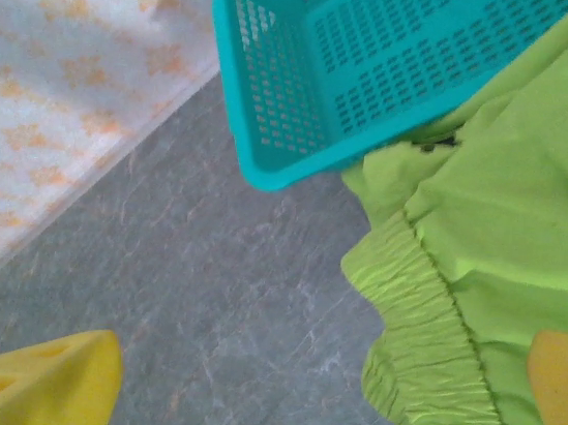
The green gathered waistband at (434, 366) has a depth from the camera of 196 mm.
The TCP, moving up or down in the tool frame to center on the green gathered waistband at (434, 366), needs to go 87 mm down.
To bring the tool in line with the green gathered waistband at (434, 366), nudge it right.
